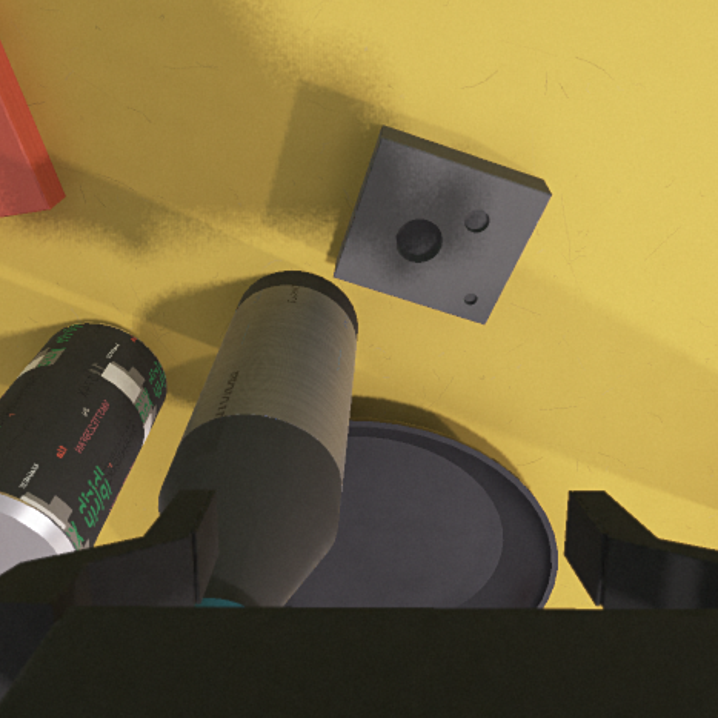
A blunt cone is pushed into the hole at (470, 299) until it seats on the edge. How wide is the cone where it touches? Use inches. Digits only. 0.2
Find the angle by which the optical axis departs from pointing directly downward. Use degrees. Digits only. 34
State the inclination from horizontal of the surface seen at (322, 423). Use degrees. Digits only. 90
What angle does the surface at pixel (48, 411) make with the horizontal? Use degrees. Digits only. 90
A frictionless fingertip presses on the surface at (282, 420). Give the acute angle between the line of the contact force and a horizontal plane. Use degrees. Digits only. 1
